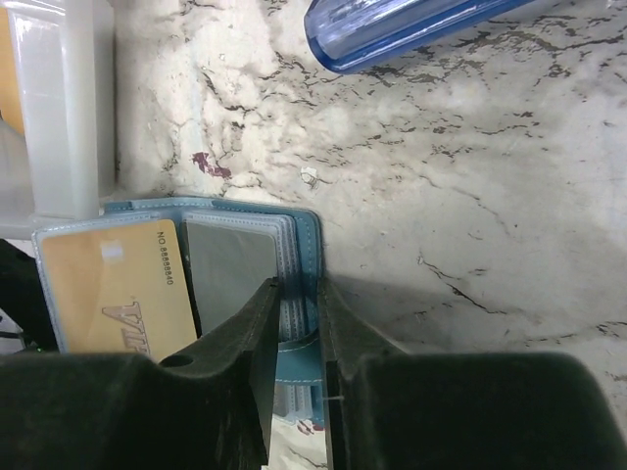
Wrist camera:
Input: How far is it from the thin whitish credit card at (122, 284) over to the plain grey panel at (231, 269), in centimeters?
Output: 5.1 cm
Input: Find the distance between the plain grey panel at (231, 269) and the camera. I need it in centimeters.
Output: 16.3 cm
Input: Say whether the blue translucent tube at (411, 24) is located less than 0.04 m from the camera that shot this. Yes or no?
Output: no
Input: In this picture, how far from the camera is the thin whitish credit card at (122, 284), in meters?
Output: 0.170 m
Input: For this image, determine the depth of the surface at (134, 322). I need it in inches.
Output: 6.9 in
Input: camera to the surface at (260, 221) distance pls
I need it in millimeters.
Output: 149 mm
